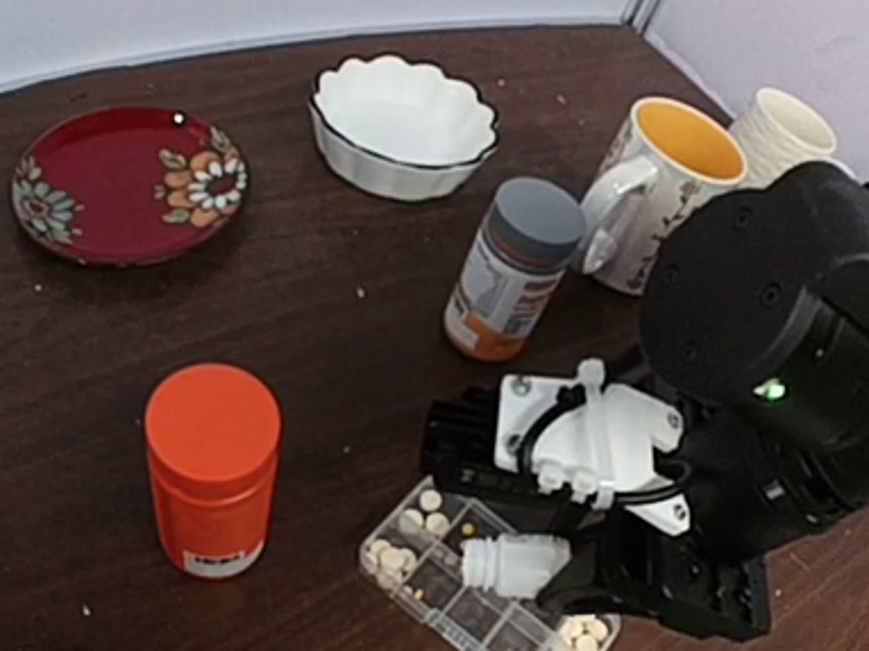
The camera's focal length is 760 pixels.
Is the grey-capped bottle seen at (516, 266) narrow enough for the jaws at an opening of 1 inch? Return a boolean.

false

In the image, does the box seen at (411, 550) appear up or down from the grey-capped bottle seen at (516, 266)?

down

